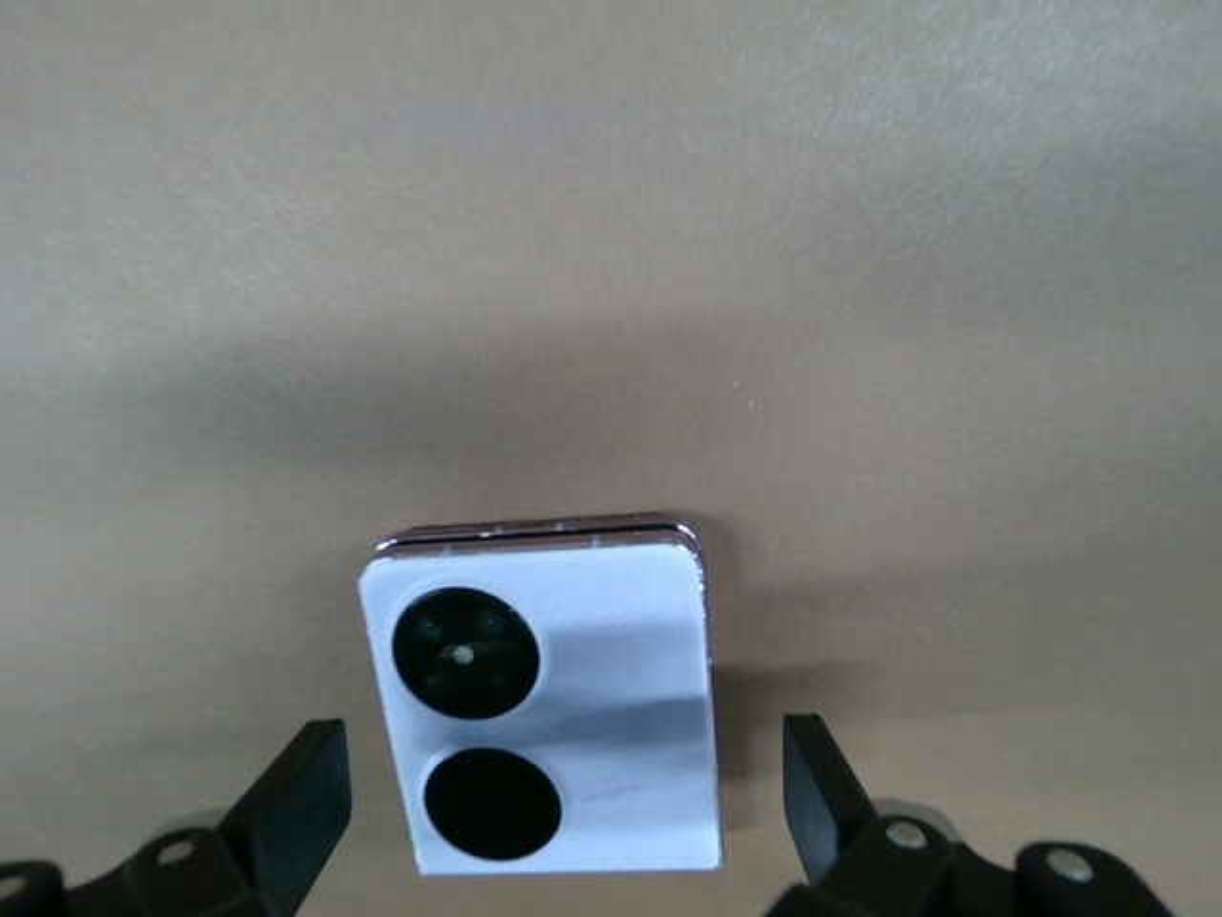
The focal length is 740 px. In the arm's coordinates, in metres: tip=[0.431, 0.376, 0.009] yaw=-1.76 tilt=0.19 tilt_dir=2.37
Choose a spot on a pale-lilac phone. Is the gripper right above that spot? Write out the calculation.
Pale-lilac phone: pixel (545, 717)
Where the gripper would land: (566, 730)
Offset right in the image ≈ -0.003 m
Offset up in the image ≈ 0.007 m
Image right, in the arm's axes = (cos(yaw), sin(yaw)) = (cos(-1.76), sin(-1.76)) = (-0.188, -0.982)
Image up, in the arm's axes = (-sin(yaw), cos(yaw)) = (0.982, -0.188)
Move = offset right × image right + offset up × image up = -0.003 × (-0.188, -0.982) + 0.007 × (0.982, -0.188) = (0.007, 0.002) m
New position = tip + move = (0.431, 0.376) + (0.007, 0.002) = (0.438, 0.378) m
Length of the move = √(0.007² + 0.002²) = 0.007 m
Lined up (within 0.02 m)? 0.007 < 0.02, so yes
